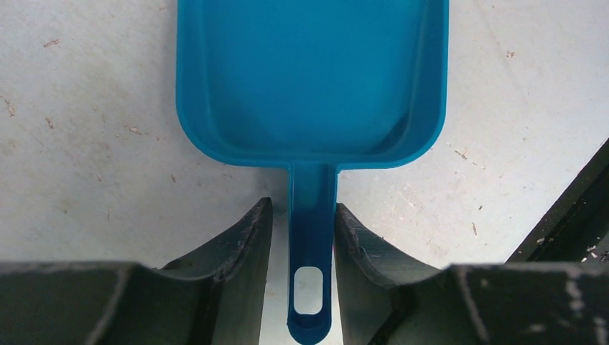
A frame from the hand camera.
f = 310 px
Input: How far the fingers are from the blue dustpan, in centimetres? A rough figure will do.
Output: 6cm.
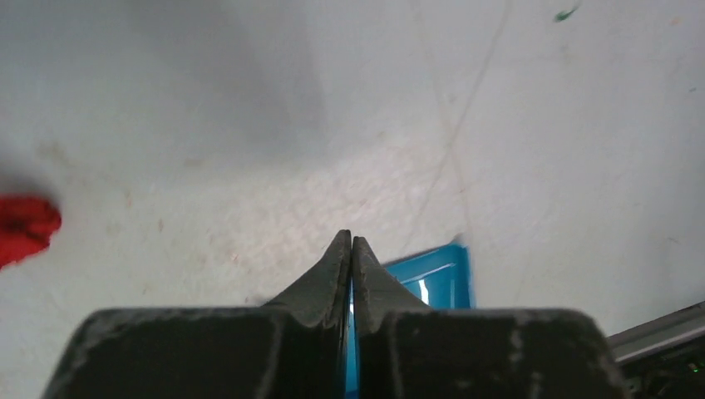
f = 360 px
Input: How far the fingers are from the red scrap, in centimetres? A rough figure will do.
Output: 13cm.
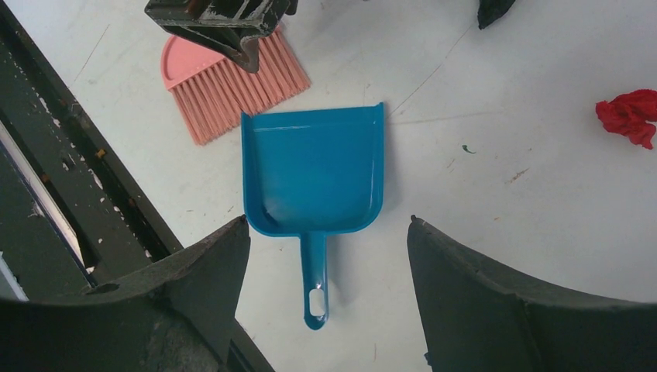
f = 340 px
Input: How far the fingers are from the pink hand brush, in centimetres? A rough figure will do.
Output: 22cm.
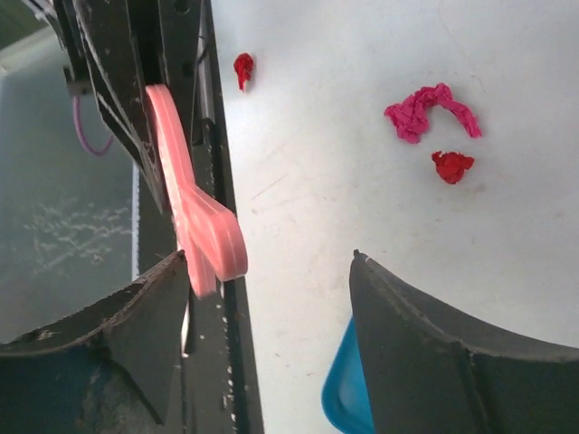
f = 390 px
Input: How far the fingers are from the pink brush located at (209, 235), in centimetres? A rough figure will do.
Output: 4cm.
